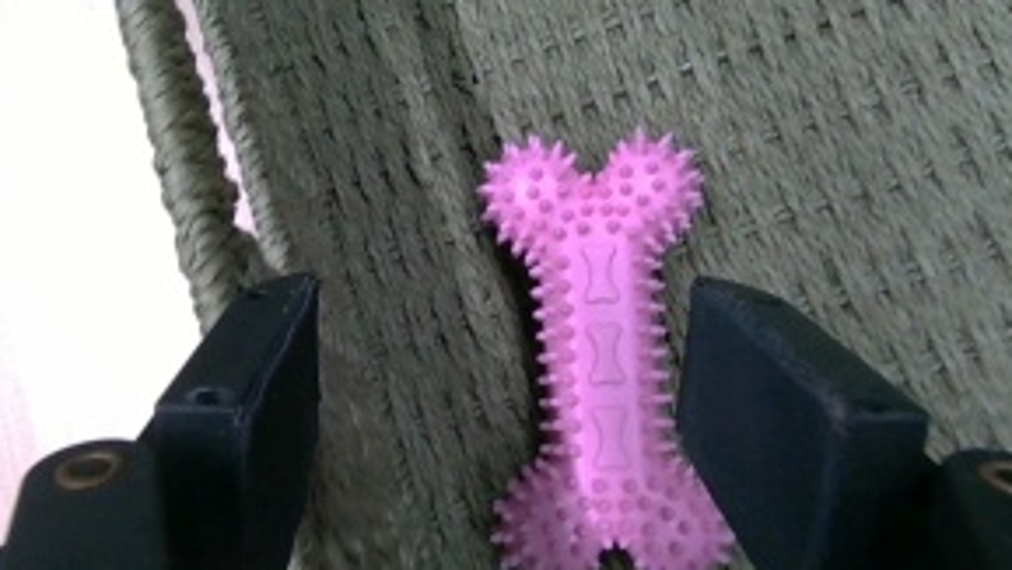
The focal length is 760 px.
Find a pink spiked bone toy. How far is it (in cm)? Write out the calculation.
Position in the image: (611, 491)
Edge pixels: (601, 174), (613, 544)
Size in pixels = √((613 − 601)² + (544 − 174)²) = 370 px
True size ≈ 9.2 cm
Depth = focal length × true size / size in pixels = 760 × 9.2 / 370 = 18.9 cm
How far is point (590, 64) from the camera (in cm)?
22.8
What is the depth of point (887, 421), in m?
0.068
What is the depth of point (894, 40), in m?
0.217
